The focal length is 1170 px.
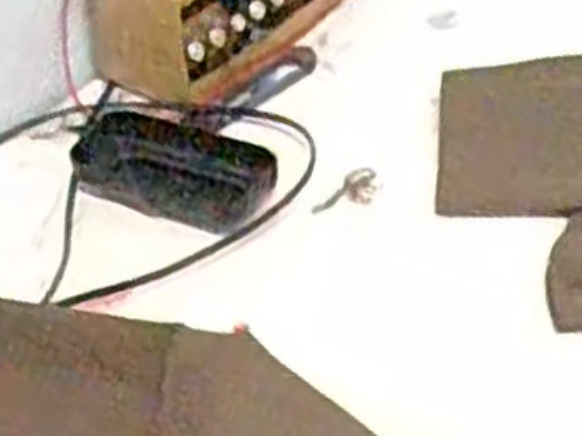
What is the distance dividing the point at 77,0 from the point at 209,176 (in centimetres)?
13.8

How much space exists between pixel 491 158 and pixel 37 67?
10.38 inches

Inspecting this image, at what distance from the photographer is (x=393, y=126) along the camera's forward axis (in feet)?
2.106

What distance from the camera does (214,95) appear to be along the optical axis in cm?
67.8

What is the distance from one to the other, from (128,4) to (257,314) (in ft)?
0.696

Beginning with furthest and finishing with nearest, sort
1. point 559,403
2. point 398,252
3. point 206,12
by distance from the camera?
point 206,12 → point 398,252 → point 559,403

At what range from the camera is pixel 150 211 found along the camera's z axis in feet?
2.006

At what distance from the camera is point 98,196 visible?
62.1cm

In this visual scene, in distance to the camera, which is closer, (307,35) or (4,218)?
(4,218)

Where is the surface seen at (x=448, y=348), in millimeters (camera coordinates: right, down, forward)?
(72, 60, 532)

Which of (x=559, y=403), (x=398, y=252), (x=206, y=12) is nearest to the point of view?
(x=559, y=403)

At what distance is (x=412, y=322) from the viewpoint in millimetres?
546

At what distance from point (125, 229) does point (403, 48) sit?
8.19 inches

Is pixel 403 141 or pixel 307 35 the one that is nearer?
pixel 403 141

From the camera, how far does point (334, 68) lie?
0.692 metres

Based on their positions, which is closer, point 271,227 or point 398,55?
point 271,227

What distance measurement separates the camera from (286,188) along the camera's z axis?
2.001ft

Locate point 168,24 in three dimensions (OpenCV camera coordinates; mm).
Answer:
(-68, -108, 660)

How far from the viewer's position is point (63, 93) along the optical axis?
694mm

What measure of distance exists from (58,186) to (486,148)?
0.226 m

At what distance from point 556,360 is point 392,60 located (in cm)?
24.0

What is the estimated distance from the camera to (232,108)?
67.4cm

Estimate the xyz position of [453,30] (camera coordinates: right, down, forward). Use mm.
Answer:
(99, -113, 713)
